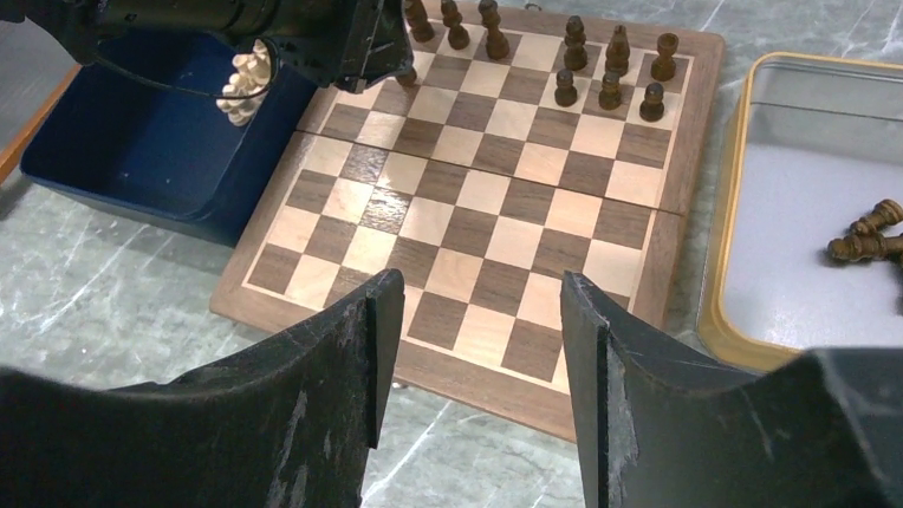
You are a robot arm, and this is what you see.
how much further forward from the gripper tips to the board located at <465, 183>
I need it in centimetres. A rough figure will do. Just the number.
16
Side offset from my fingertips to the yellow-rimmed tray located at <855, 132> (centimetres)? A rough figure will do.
24 to the right
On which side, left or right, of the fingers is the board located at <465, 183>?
left
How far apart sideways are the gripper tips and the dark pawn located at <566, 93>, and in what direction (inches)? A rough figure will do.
2 to the right
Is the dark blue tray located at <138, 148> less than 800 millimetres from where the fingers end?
Yes.
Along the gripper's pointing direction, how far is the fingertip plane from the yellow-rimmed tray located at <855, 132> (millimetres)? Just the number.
182
